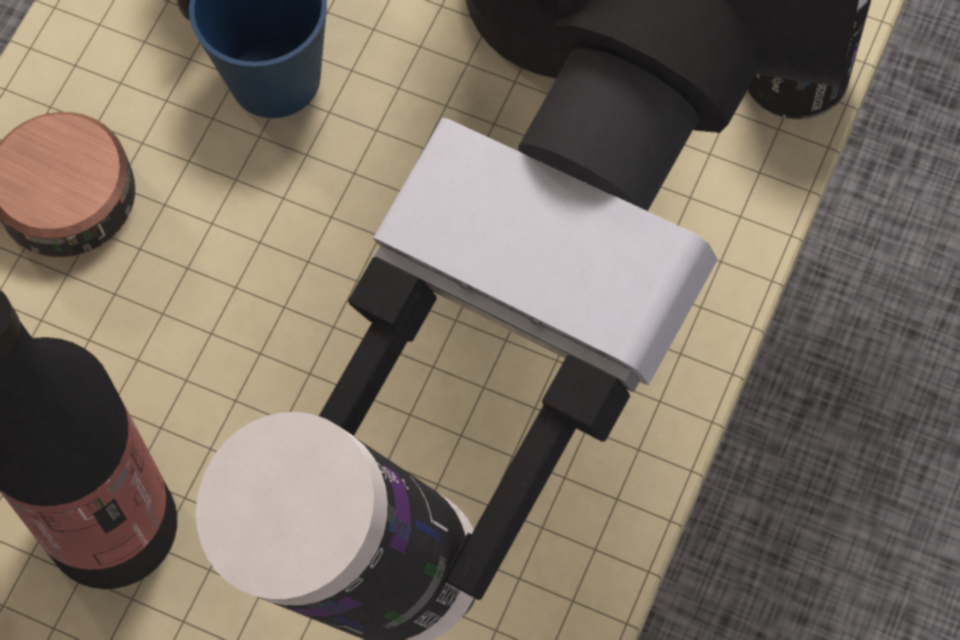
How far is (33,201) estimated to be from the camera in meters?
1.206

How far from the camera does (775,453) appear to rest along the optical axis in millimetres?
1878

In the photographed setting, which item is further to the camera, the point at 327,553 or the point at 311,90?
the point at 311,90

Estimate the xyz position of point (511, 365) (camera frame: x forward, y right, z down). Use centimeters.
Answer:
(119.4, 1.8, 2.7)

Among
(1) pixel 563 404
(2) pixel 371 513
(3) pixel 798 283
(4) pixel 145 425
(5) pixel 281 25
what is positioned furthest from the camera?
(3) pixel 798 283

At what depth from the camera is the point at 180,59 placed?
1283 millimetres

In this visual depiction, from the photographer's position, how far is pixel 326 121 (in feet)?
4.141

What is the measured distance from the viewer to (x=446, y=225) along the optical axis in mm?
820

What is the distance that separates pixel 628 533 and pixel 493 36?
0.325 meters

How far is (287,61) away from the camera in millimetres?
1187

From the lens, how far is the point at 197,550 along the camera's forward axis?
3.787 feet

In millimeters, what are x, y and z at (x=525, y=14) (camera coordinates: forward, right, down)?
(1248, 28, -187)

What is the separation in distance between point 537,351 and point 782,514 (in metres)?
0.718

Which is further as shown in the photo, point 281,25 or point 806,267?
point 806,267

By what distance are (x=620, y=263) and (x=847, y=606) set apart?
1096 mm

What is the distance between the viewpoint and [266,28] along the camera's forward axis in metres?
1.272

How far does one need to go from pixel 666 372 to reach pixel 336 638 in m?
0.246
